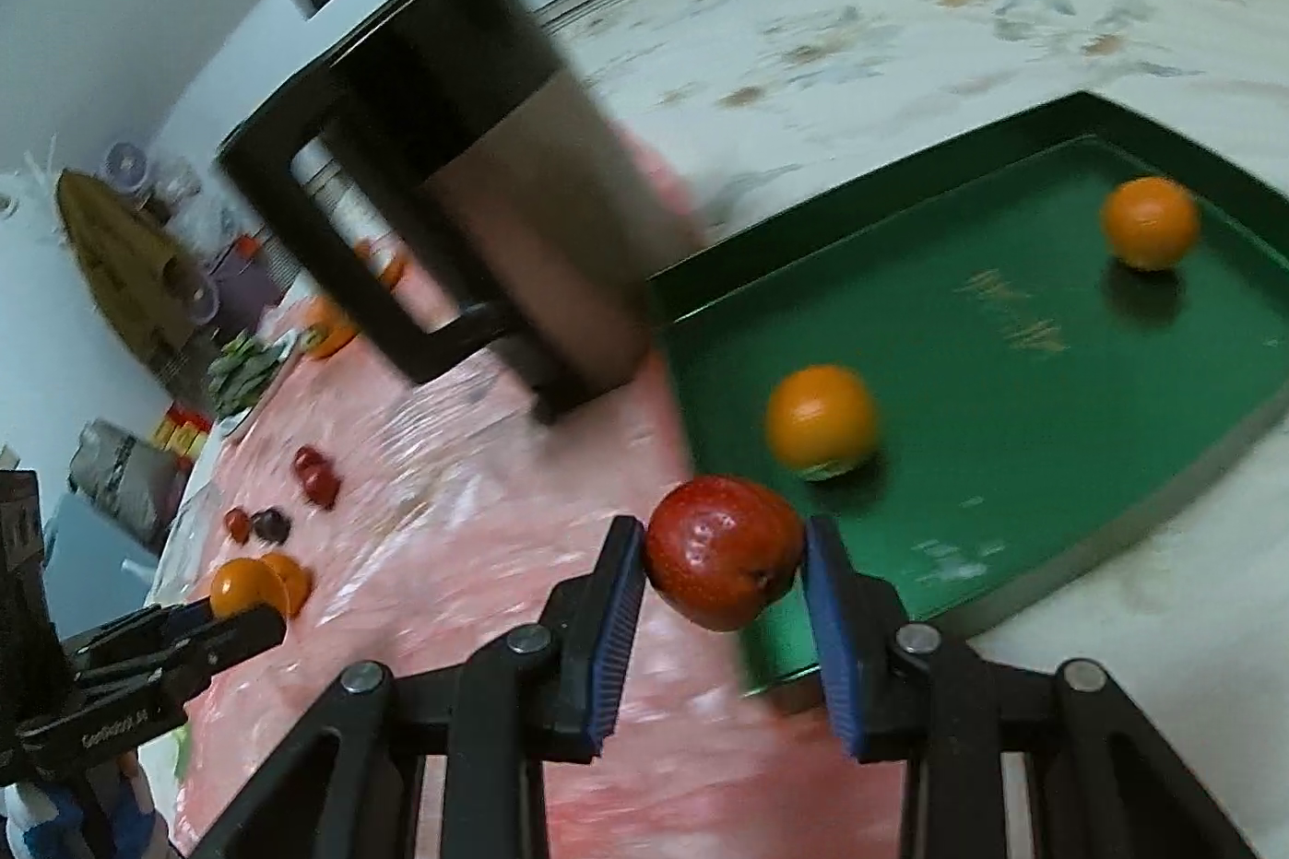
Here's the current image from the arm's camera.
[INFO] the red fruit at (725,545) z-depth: 4 in.
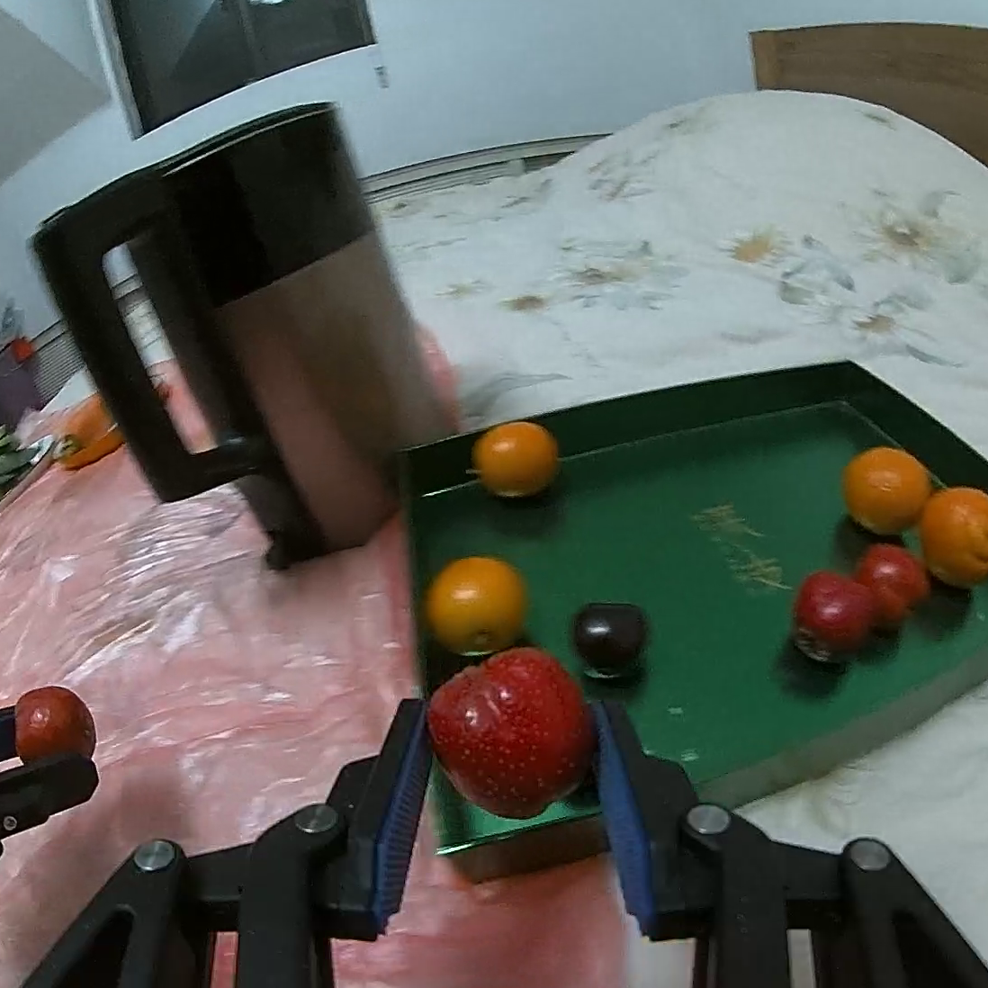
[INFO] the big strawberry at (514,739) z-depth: 4 in.
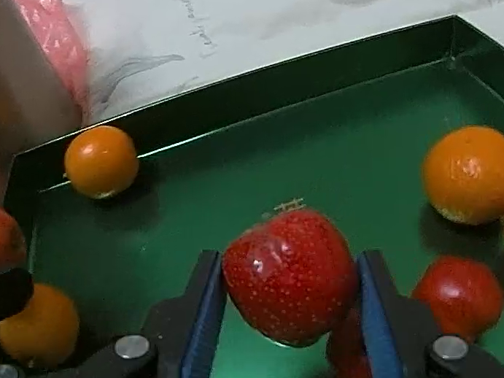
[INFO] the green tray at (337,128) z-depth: 10 in.
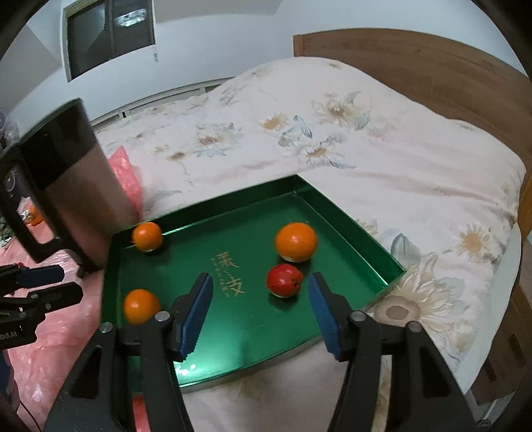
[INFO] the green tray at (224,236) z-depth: 10 in.
